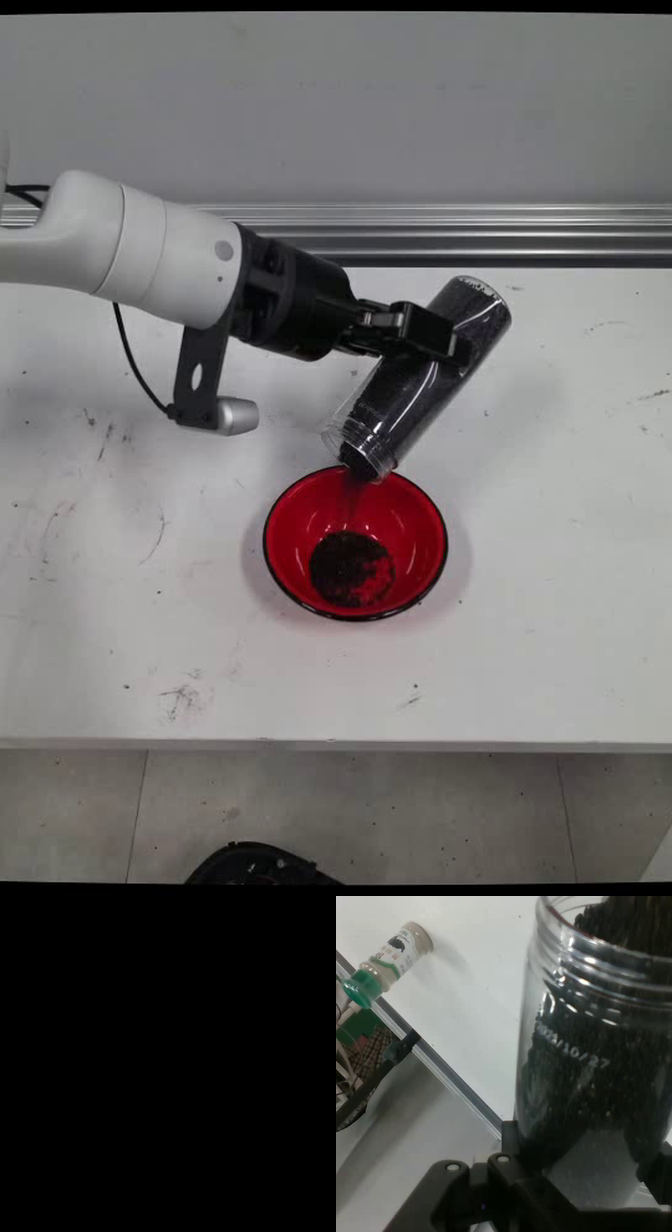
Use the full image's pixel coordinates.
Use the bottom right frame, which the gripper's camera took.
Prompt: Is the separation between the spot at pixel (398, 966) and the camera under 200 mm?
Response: nope

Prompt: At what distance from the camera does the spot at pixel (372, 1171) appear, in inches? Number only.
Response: 64

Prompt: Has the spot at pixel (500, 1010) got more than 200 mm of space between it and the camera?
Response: yep

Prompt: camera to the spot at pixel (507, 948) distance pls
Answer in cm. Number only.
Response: 40

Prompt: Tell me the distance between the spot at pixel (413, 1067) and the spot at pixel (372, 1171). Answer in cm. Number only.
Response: 70

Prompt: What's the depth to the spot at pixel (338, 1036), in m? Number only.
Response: 2.12

